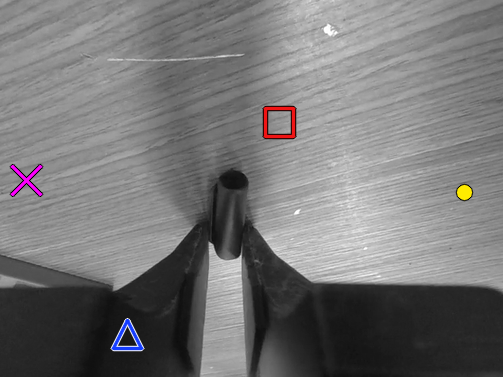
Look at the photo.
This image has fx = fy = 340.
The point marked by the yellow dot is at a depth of 14.1 centimeters.
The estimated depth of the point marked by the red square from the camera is 11.0 centimeters.
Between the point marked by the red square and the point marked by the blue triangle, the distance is 8.3 centimeters.
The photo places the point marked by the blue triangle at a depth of 4.1 centimeters.
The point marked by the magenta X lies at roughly 11.9 centimeters from the camera.
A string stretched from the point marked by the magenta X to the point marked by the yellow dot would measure 16.8 centimeters.
